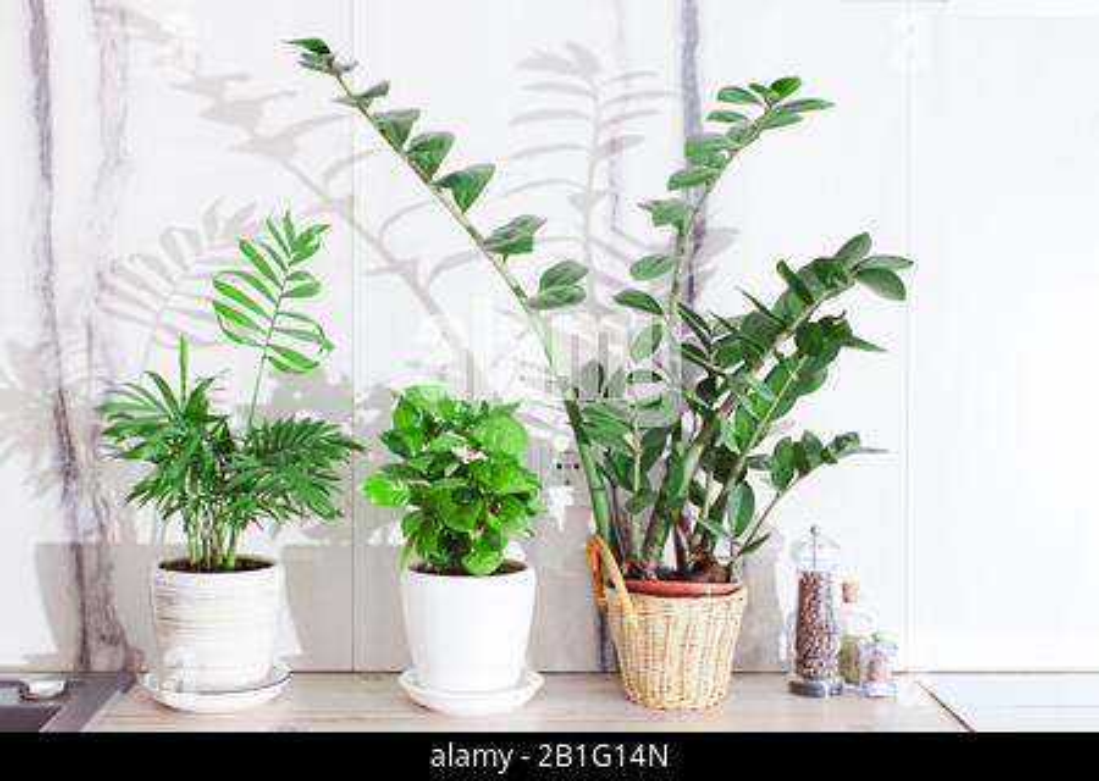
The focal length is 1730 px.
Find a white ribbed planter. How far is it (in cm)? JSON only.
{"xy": [216, 626], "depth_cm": 178.3}
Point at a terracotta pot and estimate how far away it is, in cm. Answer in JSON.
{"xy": [680, 589], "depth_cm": 178.6}
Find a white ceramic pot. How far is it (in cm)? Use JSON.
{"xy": [467, 628], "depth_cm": 175.4}
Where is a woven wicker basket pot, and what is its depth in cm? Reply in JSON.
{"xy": [667, 640], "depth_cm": 178.1}
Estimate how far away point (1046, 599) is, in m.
1.974
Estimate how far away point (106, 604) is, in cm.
194.4
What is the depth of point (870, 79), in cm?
195.7
